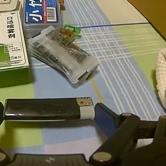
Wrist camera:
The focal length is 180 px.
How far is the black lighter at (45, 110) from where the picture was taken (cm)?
The black lighter at (45, 110) sits about 14.8cm away.
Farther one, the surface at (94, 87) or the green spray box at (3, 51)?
The surface at (94, 87), by depth.
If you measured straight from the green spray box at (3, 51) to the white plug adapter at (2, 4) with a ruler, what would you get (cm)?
Around 11.3cm.
